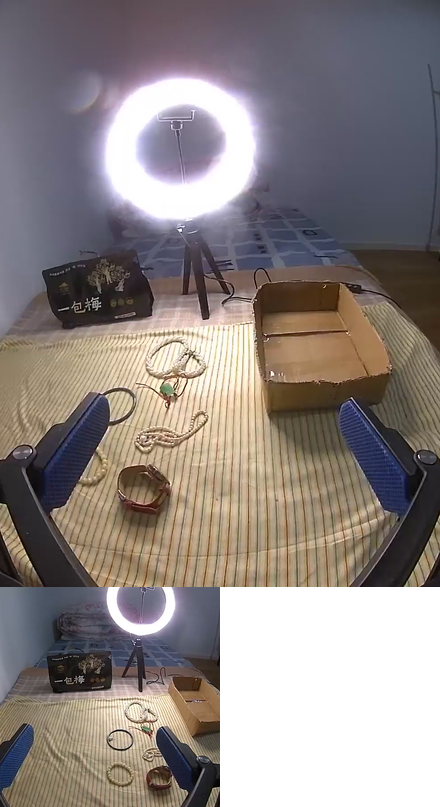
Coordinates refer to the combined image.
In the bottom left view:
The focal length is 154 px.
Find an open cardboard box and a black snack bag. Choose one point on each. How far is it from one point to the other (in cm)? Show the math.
Open cardboard box: pixel (201, 705), depth ≈ 46.7 cm
Black snack bag: pixel (80, 673), depth ≈ 56.2 cm
Gap across the image ≈ 46.8 cm
Depth gap = 56.2 - 46.7 = 9.5 cm
Total distance = √(gap across the image² + depth gap²) = √(46.8² + 9.5²) = 47.8 cm
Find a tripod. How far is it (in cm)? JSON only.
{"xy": [139, 654], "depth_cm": 57.0}
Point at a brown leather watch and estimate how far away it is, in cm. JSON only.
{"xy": [159, 777], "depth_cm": 27.5}
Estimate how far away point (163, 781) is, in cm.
26.3
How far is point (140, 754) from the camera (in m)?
0.34
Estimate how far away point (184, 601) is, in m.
1.49
